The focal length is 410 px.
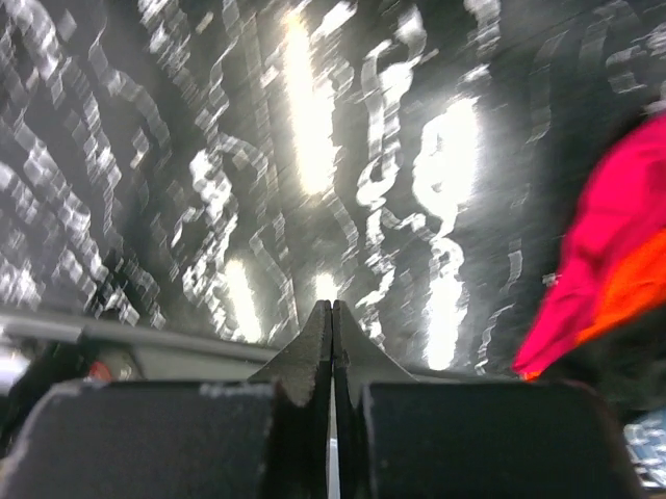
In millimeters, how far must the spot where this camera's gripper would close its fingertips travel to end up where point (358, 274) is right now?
190

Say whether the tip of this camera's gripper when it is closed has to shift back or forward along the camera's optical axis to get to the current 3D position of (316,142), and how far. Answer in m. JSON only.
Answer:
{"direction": "forward", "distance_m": 0.127}

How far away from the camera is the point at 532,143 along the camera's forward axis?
0.795 feet

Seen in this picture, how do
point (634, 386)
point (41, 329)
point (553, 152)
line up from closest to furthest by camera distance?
point (634, 386), point (553, 152), point (41, 329)

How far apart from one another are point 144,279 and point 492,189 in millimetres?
338

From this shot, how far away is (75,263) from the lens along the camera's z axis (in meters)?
0.42

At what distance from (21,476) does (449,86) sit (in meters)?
0.25

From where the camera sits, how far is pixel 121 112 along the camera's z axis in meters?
0.30

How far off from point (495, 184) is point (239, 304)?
10.12 inches

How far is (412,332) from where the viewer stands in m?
0.36

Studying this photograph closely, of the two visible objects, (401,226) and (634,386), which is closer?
(634,386)

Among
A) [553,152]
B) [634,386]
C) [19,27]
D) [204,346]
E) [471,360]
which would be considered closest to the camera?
[634,386]

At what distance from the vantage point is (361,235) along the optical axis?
31.3cm

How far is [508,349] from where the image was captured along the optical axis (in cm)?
34.6

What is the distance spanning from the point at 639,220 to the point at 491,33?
5.45 inches

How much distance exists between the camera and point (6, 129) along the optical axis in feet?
1.11

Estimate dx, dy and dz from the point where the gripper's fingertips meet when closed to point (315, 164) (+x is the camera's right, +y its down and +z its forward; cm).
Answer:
(-1.3, -8.2, 13.7)

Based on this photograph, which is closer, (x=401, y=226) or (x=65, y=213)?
(x=401, y=226)

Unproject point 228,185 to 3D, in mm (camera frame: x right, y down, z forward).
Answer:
(-84, -53, 316)

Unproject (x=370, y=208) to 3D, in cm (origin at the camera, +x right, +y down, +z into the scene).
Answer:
(2.5, -3.3, 29.7)

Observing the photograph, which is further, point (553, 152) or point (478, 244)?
point (478, 244)

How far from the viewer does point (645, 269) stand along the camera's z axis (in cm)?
23.3

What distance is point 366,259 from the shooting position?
1.069ft

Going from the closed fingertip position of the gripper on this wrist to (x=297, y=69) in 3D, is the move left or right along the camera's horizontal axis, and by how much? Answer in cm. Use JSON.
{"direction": "left", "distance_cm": 2.3}

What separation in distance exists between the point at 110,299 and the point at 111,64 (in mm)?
267

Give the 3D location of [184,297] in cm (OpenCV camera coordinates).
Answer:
(-15.5, 4.5, 41.4)

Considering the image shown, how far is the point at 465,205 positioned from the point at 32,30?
32.1cm
